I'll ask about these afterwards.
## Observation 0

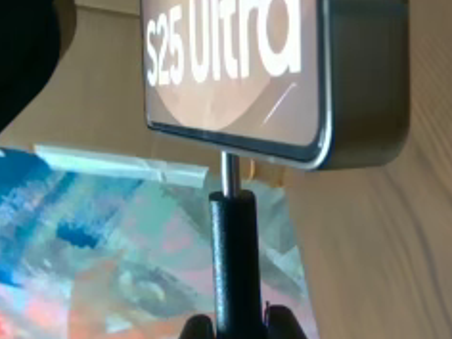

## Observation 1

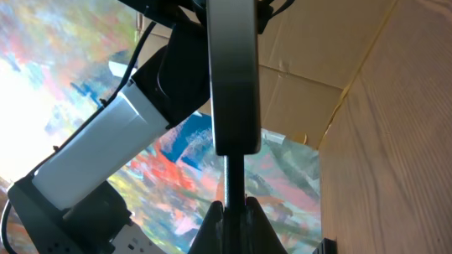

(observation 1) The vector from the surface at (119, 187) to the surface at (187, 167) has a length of 0.398 meters.
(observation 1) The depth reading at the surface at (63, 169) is 0.275 meters.
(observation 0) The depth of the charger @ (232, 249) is 0.092 meters.
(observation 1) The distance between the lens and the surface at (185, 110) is 0.246 meters.
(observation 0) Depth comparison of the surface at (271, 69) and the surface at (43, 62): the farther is the surface at (43, 62).
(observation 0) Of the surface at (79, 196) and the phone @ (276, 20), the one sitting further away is the surface at (79, 196).
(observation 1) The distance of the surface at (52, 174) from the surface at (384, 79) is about 0.551 meters.
